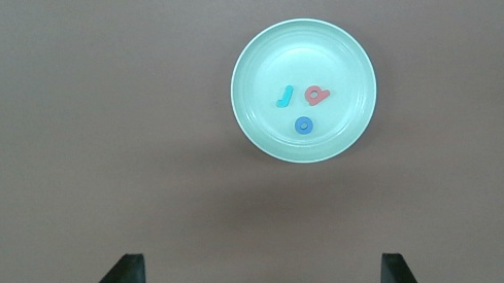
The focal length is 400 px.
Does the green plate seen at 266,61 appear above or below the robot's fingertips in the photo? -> Above.
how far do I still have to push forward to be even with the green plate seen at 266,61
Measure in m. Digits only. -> 0.399
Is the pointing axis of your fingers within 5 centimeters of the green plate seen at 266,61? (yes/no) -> No.
